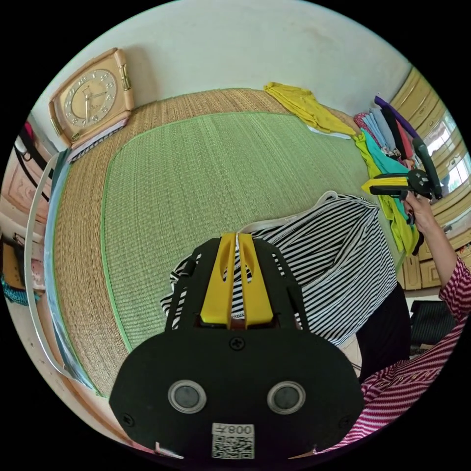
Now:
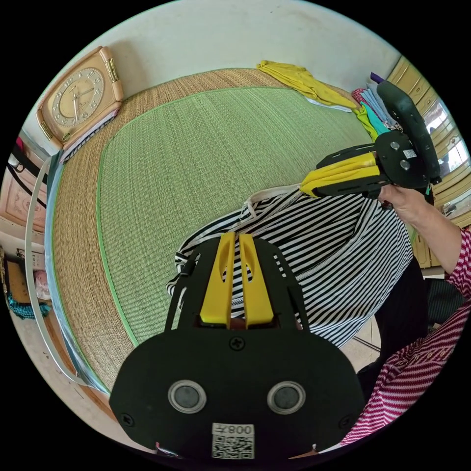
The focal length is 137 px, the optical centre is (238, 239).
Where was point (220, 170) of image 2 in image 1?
[216, 200]
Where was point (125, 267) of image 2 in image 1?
[124, 277]
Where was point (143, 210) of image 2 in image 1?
[145, 229]
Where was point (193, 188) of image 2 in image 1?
[190, 215]
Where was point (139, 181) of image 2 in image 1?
[142, 201]
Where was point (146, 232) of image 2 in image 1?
[146, 249]
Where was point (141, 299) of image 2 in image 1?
[137, 307]
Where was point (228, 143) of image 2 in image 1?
[226, 173]
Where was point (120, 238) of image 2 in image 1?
[122, 251]
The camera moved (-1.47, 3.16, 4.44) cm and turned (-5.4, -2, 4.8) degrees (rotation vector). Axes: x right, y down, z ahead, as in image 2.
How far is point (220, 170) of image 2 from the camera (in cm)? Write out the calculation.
Match in image 1: (216, 200)
Lens distortion: too large to triangulate
Depth by eye ~ 30.5 cm
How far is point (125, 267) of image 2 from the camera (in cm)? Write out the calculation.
Match in image 1: (124, 277)
Lens distortion: too large to triangulate
Depth by eye ~ 24.7 cm
